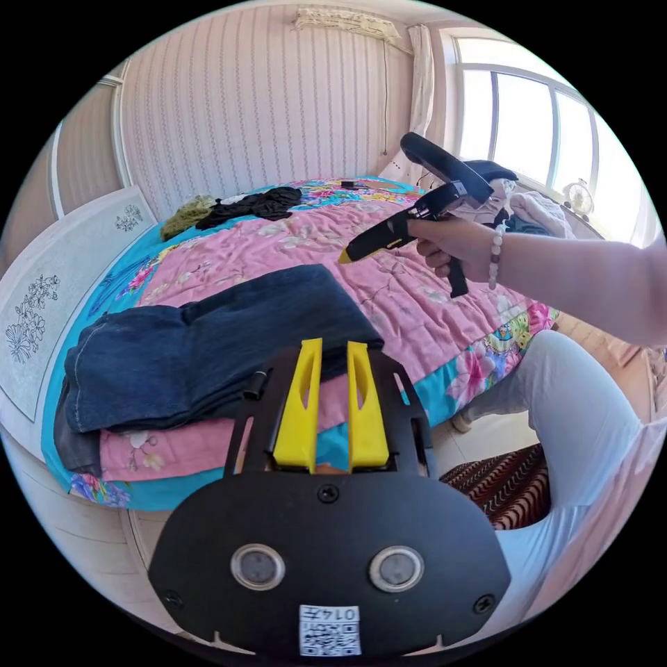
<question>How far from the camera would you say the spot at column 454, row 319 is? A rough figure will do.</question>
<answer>14 inches</answer>
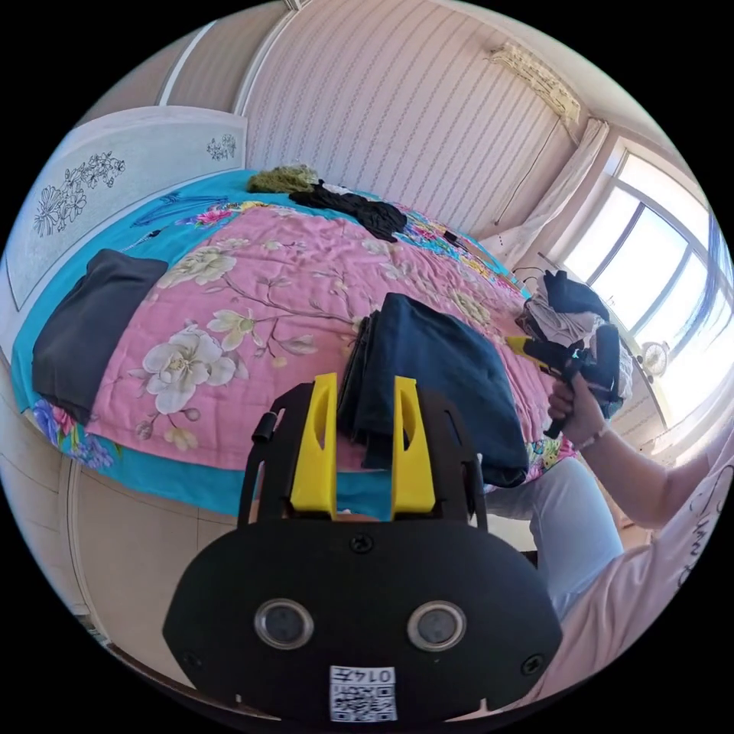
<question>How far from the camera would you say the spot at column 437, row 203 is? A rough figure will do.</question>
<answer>72 inches</answer>
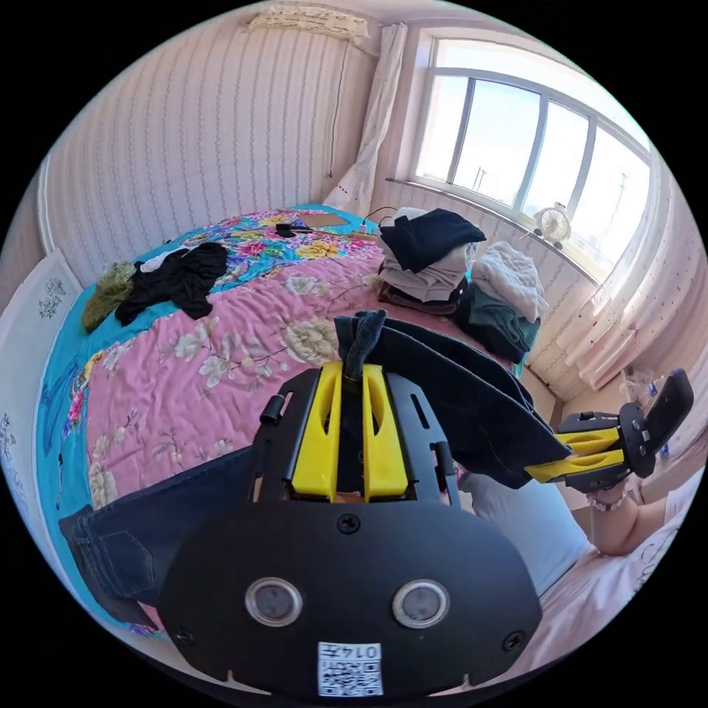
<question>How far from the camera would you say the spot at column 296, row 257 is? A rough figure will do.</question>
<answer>39 inches</answer>
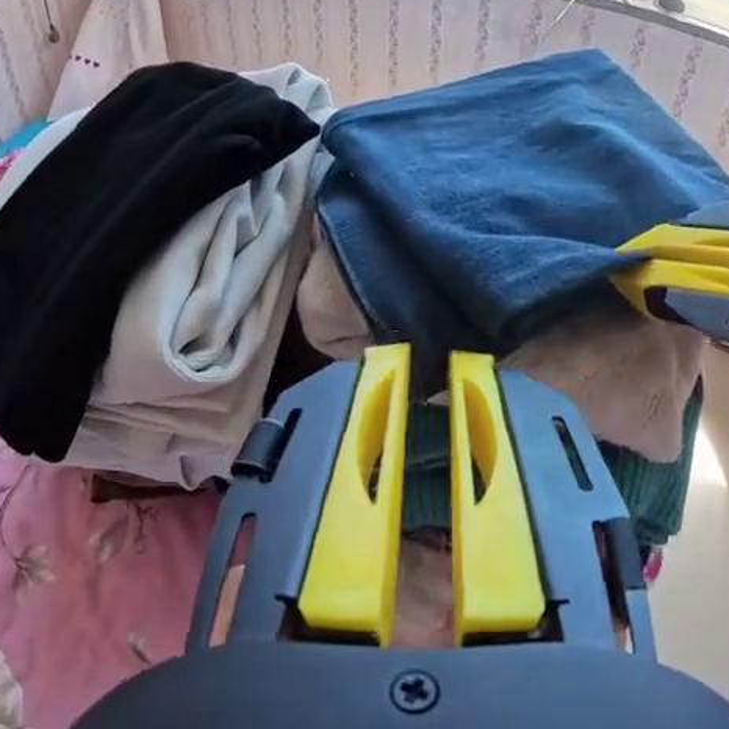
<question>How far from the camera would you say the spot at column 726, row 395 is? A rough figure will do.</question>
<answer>49 inches</answer>
